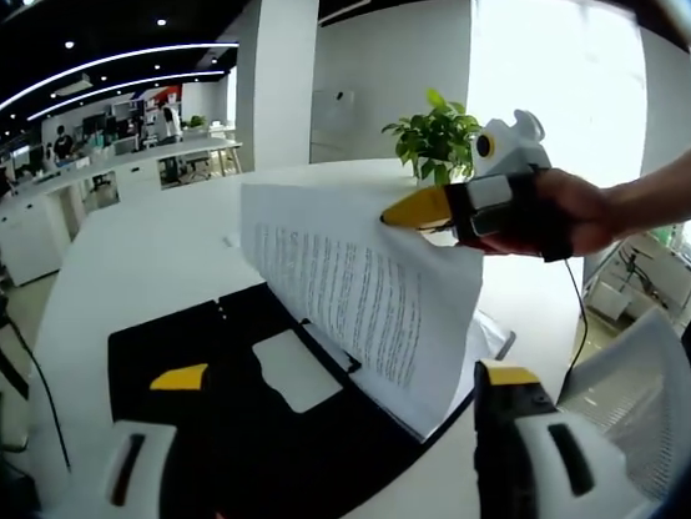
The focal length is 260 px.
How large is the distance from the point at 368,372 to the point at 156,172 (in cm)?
231.9

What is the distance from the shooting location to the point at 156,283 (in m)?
0.36

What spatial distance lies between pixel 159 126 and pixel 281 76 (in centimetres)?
251.3

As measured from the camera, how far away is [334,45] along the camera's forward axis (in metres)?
2.79

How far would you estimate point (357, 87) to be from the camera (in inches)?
110.23

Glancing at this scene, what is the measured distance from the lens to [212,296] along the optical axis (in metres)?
0.35

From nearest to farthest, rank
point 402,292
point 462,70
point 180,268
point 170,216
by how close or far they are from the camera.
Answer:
point 402,292 → point 180,268 → point 170,216 → point 462,70

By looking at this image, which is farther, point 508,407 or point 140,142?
point 140,142

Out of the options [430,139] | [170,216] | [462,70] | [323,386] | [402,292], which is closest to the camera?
[402,292]

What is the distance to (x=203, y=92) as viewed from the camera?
5.51 meters

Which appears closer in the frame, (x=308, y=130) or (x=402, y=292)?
(x=402, y=292)

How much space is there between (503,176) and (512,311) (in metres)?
0.29

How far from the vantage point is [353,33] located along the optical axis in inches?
99.03

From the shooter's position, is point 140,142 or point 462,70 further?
point 140,142

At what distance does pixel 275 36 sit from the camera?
1934 millimetres

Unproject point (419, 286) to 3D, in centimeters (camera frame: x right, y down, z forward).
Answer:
(5.1, 1.9, 17.6)

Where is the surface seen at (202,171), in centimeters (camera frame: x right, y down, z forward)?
(-231.3, -139.8, 363.3)

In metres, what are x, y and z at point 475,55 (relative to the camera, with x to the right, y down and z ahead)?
(1.246, -1.903, 1.691)

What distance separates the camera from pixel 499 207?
16.5 centimetres

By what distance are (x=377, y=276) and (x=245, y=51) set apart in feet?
10.44

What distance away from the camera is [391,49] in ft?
7.46

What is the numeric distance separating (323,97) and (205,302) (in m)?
3.55

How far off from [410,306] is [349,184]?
79.4cm
